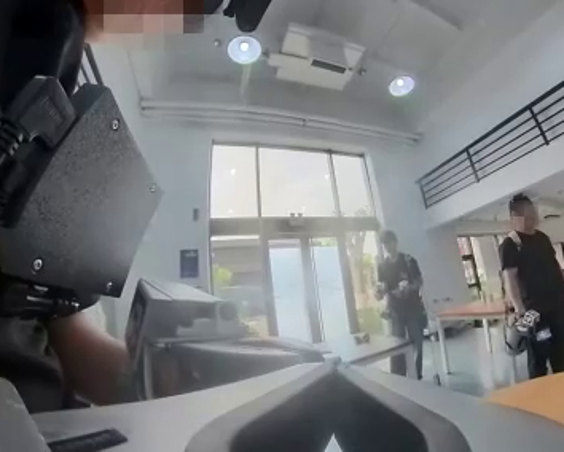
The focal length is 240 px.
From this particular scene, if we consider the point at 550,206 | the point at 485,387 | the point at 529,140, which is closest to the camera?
the point at 485,387

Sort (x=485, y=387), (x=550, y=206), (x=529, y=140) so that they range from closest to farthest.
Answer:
(x=485, y=387) < (x=529, y=140) < (x=550, y=206)

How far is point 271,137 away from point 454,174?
520.0cm

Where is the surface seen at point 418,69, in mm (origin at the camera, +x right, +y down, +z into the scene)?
(3765, -4767, 5674)

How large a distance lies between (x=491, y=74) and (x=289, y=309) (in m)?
7.843

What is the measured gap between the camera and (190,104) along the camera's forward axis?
5.535 metres

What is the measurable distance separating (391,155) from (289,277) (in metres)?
5.102

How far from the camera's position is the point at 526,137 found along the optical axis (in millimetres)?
3425

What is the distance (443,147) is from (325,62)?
4.178 m

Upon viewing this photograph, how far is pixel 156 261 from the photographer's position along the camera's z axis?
488.4 cm

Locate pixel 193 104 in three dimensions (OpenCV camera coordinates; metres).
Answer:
(-2.208, -2.911, 5.561)

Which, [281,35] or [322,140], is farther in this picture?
[322,140]

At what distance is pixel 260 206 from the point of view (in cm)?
608.7

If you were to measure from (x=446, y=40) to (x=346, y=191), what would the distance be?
5.268m

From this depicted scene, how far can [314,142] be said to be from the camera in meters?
6.740

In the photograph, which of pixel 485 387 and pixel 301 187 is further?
pixel 301 187

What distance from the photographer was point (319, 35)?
4553 mm

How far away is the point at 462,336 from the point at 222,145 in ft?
25.460

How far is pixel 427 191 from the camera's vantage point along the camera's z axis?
6.562m

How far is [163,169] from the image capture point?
5.477 metres

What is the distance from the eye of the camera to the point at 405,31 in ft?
15.437

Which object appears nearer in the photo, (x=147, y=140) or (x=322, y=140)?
(x=147, y=140)

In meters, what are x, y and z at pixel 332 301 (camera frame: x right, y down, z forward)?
(1.223, 1.919, 5.784)
